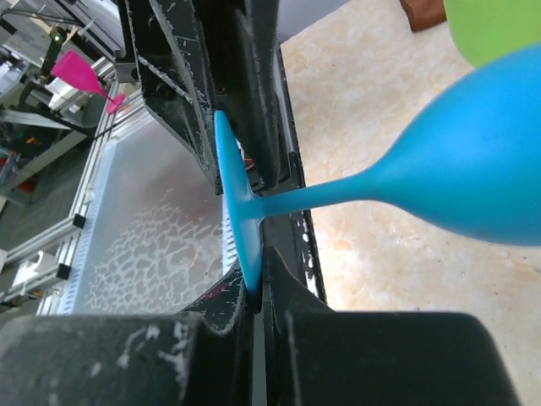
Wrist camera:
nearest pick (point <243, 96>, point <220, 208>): Point <243, 96>.
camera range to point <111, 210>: 68.5 centimetres.
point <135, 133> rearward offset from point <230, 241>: 34.5 centimetres.
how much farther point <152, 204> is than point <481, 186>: 50.7 centimetres.
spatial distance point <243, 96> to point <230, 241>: 34.5 centimetres.
